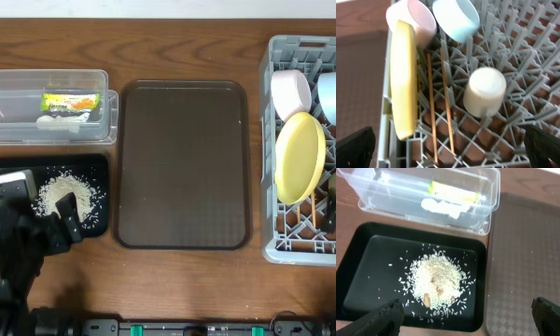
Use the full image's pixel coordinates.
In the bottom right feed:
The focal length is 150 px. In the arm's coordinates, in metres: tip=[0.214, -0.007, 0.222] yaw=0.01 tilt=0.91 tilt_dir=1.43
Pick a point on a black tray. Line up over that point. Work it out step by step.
Black tray: at (368, 261)
Where the gripper would land: (442, 317)
Error right in the picture ≈ -0.164 m
Error up in the picture ≈ 0.105 m
Picture right, in the arm's axes = (cos(yaw), sin(yaw)) = (cos(0.01), sin(0.01)) = (1.000, 0.010)
Picture up, in the arm's axes = (-sin(yaw), cos(yaw)) = (-0.010, 1.000)
Move = error right × picture right + error up × picture up = -0.164 × (1.000, 0.010) + 0.105 × (-0.010, 1.000) = (-0.165, 0.103) m
Target = tip + move = (0.214, -0.007) + (-0.165, 0.103) = (0.049, 0.096) m
Length of the move = √((-0.165)² + 0.103²) = 0.195 m
Already lined up (within 0.02 m)? 0.195 ≥ 0.02, so no
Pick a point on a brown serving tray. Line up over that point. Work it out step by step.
Brown serving tray: at (535, 252)
Where the gripper would land: (442, 317)
Error right in the picture ≈ 0.233 m
Error up in the picture ≈ 0.166 m
Picture right, in the arm's axes = (cos(yaw), sin(yaw)) = (cos(0.01), sin(0.01)) = (1.000, 0.010)
Picture up, in the arm's axes = (-sin(yaw), cos(yaw)) = (-0.010, 1.000)
Move = error right × picture right + error up × picture up = 0.233 × (1.000, 0.010) + 0.166 × (-0.010, 1.000) = (0.231, 0.168) m
Target = tip + move = (0.214, -0.007) + (0.231, 0.168) = (0.445, 0.161) m
Length of the move = √(0.231² + 0.168²) = 0.286 m
Already lined up (within 0.02 m)? 0.286 ≥ 0.02, so no
